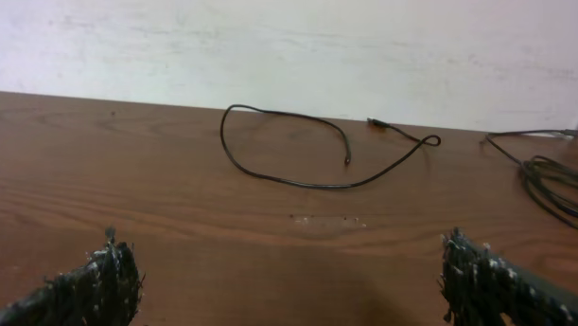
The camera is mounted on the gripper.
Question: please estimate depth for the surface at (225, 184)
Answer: 40.6 cm

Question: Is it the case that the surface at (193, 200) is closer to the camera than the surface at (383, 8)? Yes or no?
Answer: yes

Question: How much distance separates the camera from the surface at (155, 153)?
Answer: 45.8 cm

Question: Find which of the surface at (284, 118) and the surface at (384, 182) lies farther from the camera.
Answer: the surface at (284, 118)

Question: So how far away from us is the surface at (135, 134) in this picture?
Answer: 50.5 cm

